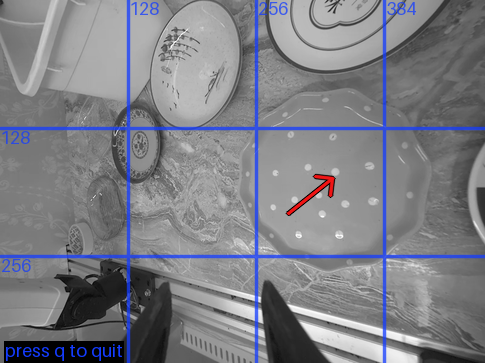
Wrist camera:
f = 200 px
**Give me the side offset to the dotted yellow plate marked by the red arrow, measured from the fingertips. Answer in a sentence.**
To line the gripper up with the dotted yellow plate marked by the red arrow, it needs to move 140 mm to the right.

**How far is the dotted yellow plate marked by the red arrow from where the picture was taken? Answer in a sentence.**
The picture puts the dotted yellow plate marked by the red arrow at a depth of 242 mm.

